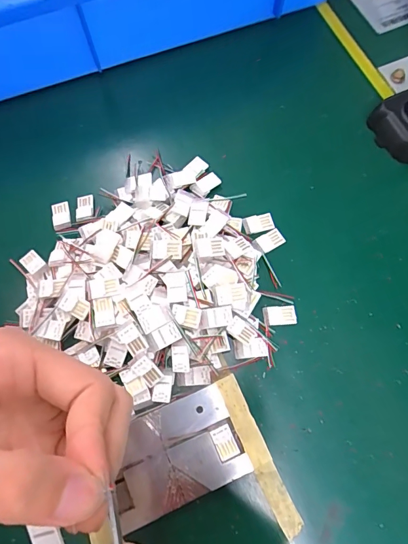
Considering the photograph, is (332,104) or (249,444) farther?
(332,104)

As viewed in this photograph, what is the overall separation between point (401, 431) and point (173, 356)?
136 mm

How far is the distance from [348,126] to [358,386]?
0.607 ft

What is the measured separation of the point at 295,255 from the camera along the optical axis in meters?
0.256

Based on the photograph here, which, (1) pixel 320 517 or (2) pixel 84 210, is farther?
(2) pixel 84 210

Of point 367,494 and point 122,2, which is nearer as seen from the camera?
point 367,494

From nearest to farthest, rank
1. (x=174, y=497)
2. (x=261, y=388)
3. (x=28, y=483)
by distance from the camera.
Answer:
1. (x=28, y=483)
2. (x=174, y=497)
3. (x=261, y=388)

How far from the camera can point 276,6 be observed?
0.301 metres

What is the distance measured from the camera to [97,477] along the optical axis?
0.441 feet

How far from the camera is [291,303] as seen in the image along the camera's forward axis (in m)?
0.244

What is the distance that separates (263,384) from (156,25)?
258 millimetres

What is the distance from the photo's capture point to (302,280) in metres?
0.250

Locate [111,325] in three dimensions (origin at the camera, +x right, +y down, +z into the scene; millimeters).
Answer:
(-55, 31, 228)

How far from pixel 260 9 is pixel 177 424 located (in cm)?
30.4

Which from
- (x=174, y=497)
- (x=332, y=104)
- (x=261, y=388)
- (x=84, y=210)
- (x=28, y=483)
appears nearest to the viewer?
(x=28, y=483)

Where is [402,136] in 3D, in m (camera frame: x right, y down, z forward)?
(0.136, -0.092, 0.264)

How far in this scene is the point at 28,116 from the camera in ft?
0.980

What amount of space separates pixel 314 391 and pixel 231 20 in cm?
27.8

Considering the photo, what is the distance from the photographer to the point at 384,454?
21.7cm

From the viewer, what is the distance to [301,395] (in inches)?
9.02

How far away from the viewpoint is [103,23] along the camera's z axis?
0.851ft

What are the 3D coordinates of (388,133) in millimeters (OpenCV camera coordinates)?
(129, -97, 270)

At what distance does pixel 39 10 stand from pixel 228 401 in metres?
0.255
